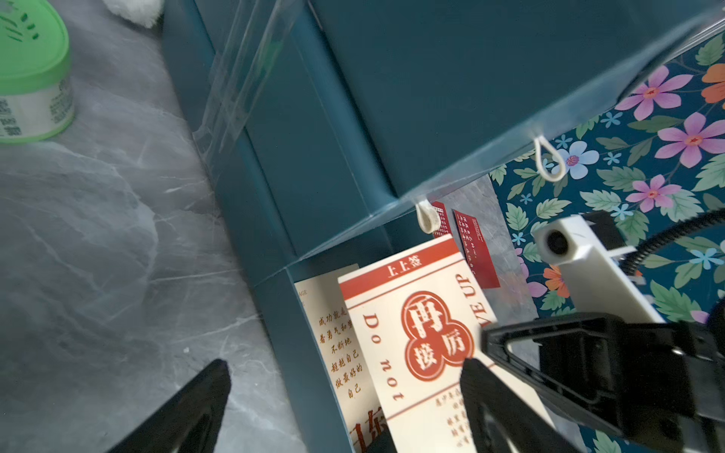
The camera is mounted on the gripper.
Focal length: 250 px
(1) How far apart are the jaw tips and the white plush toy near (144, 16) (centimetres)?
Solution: 25.8 centimetres.
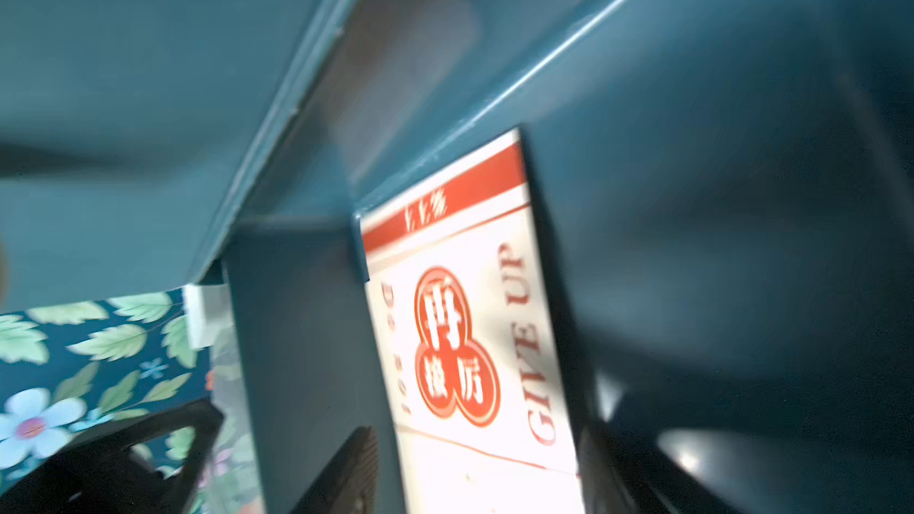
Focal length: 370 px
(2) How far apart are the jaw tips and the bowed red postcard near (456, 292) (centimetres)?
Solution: 4.7 centimetres.
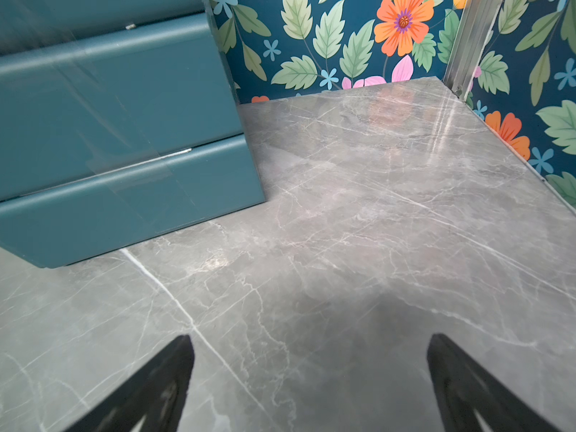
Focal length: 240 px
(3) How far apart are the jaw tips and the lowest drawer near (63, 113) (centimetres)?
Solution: 19.0 centimetres.
